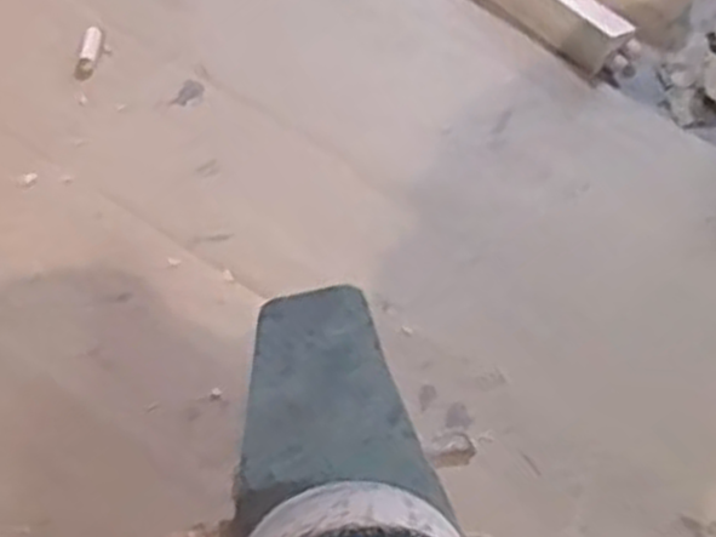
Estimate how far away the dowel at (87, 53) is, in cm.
61.7
